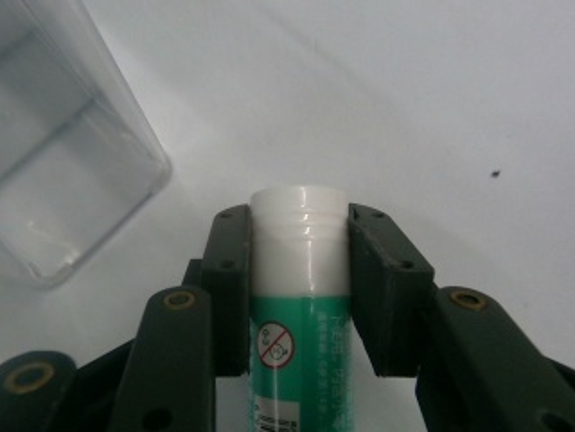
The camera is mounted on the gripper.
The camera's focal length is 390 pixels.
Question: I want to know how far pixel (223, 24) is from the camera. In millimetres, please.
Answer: Close to 148 millimetres.

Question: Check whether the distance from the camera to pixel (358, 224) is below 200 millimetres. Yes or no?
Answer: yes

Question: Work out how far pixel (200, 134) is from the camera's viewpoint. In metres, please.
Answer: 0.135 metres from the camera.

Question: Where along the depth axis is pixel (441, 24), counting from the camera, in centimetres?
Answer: About 15.2 centimetres from the camera.

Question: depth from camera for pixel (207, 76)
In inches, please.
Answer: It's 5.6 inches away.

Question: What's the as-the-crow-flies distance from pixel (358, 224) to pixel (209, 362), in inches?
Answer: Best guess: 1.9 inches.

